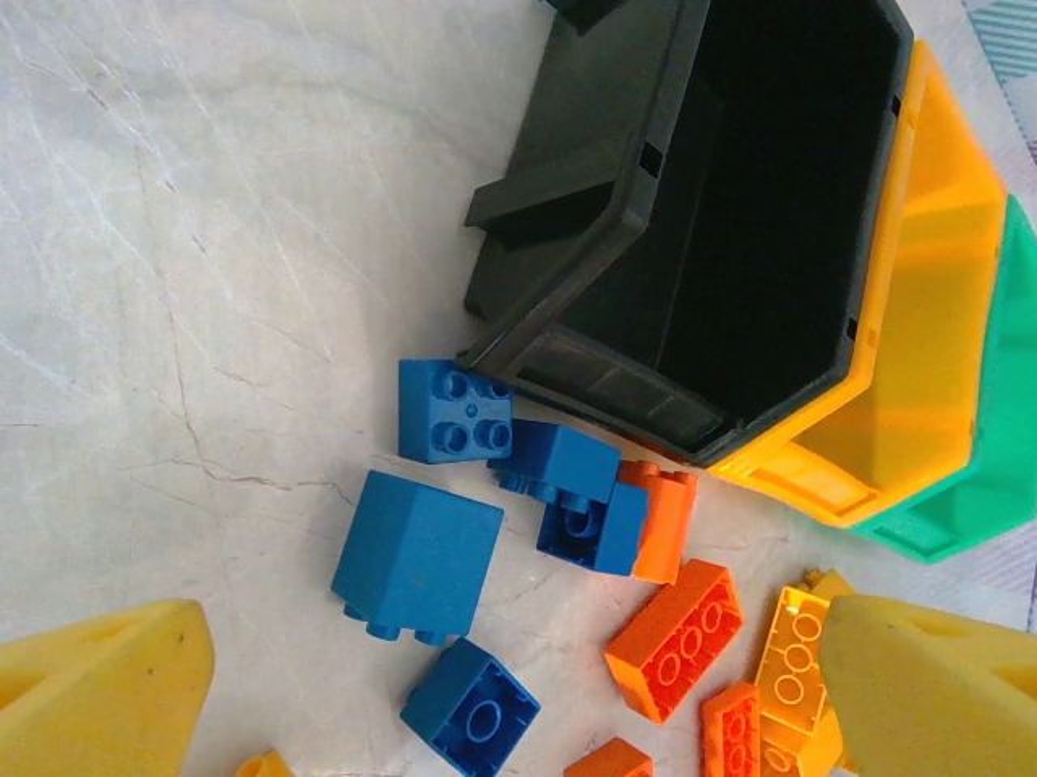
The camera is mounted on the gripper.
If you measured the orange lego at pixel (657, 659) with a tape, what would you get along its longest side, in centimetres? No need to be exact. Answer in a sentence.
Along its longest axis, the orange lego at pixel (657, 659) measures 7 cm.
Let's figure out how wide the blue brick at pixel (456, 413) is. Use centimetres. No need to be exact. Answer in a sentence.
Measured across, the blue brick at pixel (456, 413) comes to 4 cm.
